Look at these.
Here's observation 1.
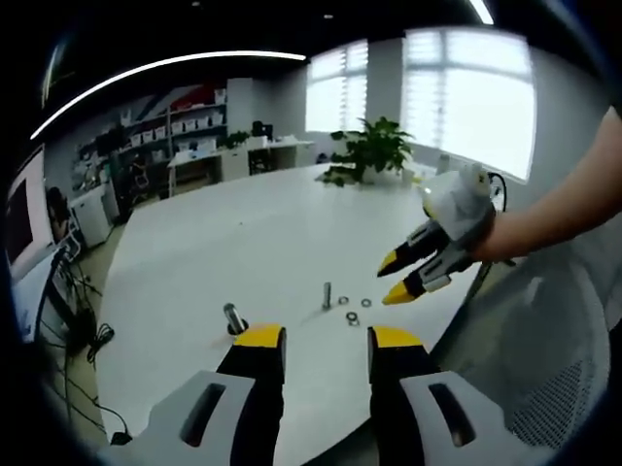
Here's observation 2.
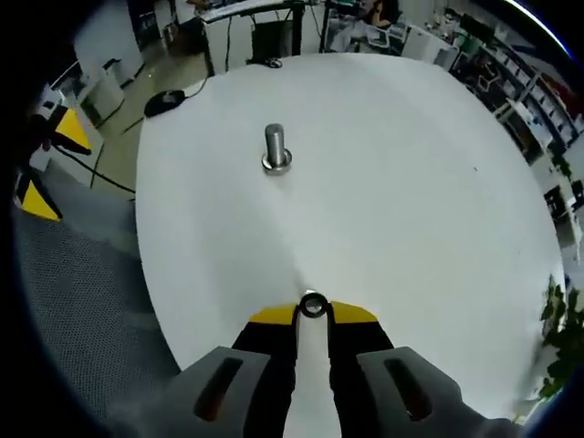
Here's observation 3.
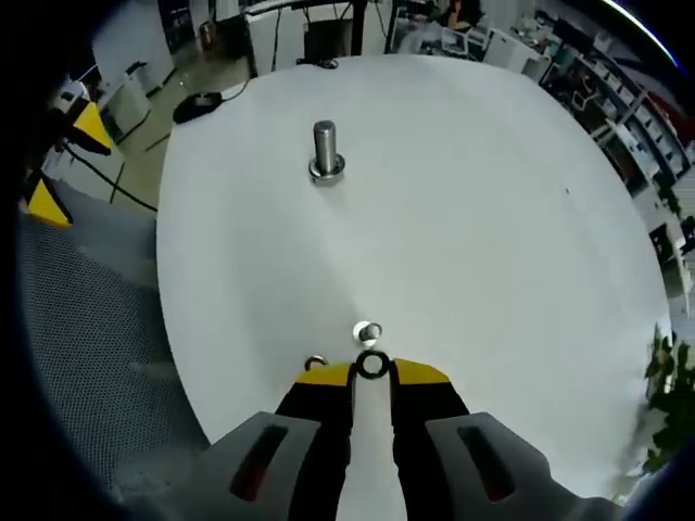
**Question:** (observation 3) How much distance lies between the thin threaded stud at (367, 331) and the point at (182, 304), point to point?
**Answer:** 18.2 centimeters

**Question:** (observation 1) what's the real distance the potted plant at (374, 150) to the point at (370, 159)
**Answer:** ~4.6 centimeters

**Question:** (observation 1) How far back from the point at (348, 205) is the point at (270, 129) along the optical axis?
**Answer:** By about 263.8 centimeters.

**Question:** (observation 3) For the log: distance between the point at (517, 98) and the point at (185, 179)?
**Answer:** Somewhere around 74.4 centimeters.

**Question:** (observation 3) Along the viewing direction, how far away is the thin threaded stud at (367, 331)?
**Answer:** Its depth is about 17.9 centimeters.

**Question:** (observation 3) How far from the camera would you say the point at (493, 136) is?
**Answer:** The camera is 29.1 centimeters from the point at (493, 136).

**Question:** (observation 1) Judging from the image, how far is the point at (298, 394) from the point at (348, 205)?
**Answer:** Best guess: 65.1 centimeters.

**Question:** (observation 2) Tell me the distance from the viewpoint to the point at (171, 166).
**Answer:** About 23.2 centimeters.

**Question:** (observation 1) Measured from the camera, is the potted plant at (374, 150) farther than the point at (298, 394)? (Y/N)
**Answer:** Y

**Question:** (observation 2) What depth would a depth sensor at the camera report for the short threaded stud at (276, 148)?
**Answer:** Around 19.5 centimeters.

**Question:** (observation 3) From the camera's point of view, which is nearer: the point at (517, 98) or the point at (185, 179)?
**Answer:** The point at (185, 179), it seems.

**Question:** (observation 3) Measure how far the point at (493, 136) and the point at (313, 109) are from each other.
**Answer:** About 28.5 centimeters apart.

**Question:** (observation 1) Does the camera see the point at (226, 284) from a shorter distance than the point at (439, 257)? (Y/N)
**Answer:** N

